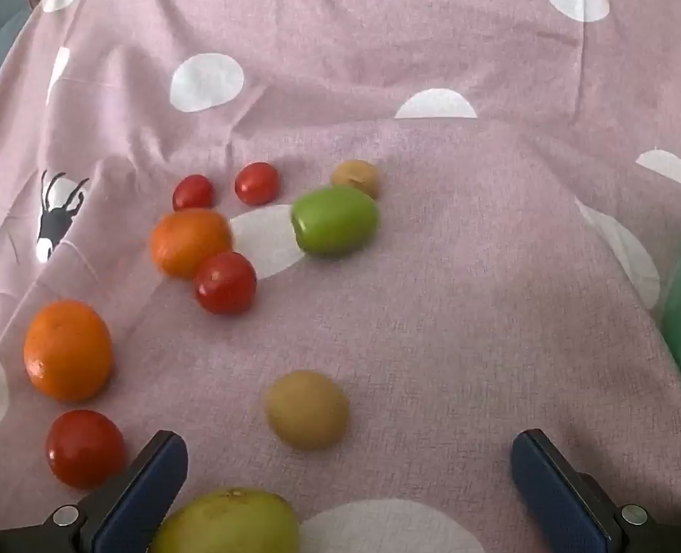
Estimate the distance between the camera and the spot at (197, 68). 11.5 inches
In terms of distance from the camera, does the spot at (143, 329) exceed the spot at (495, 456)? Yes or no? yes
In this picture, how far from the camera is the spot at (522, 245)? 6.1 inches
distance from camera to the spot at (202, 349)? 6.1 inches
Does the spot at (340, 323) lie farther from the camera than the spot at (574, 263)? Yes or no? yes
How much distance lies between the spot at (495, 456) and the spot at (340, 323), point to point? 3.2 inches
How long would a straight line from the spot at (197, 68) to the spot at (574, 263) be? 12.9 inches
how far away is the spot at (202, 349) from the spot at (143, 329) 1.6 inches
